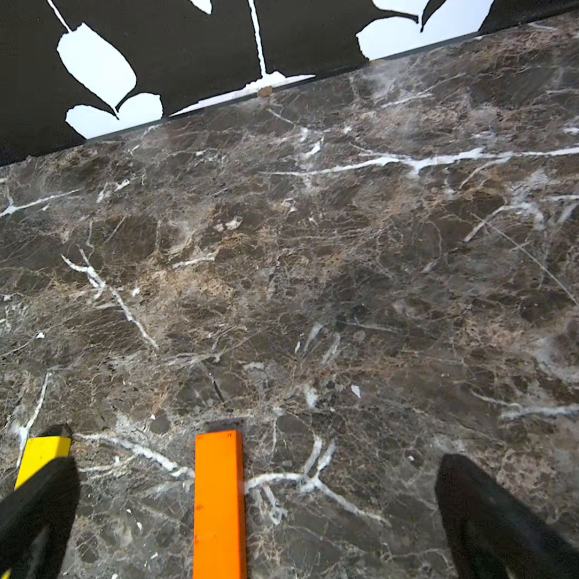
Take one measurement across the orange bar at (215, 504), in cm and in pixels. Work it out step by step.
True size: about 3.3 cm
Opposite edges: (194, 504), (245, 504)
Size in pixels = 245 - 194 = 51 px
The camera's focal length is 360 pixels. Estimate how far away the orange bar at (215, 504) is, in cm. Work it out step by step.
Distance = focal length * true size / size in pixels = 360 * 3.3 / 51 = 23.3 cm
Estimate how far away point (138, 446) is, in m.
0.267
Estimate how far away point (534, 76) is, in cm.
33.0
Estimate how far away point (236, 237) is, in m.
0.333
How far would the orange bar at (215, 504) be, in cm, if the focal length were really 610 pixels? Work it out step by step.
Distance = focal length * true size / size in pixels = 610 * 3.3 / 51 = 39.5 cm
